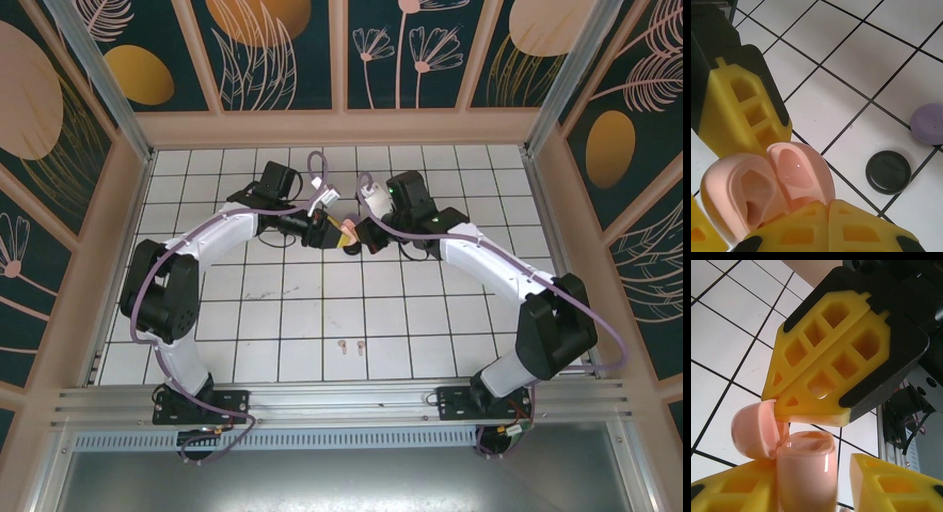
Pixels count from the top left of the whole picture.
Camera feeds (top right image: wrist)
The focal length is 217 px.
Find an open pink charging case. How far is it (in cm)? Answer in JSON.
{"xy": [766, 183], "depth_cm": 8.4}
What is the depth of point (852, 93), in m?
0.299
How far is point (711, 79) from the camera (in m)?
0.082
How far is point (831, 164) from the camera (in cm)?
27.3
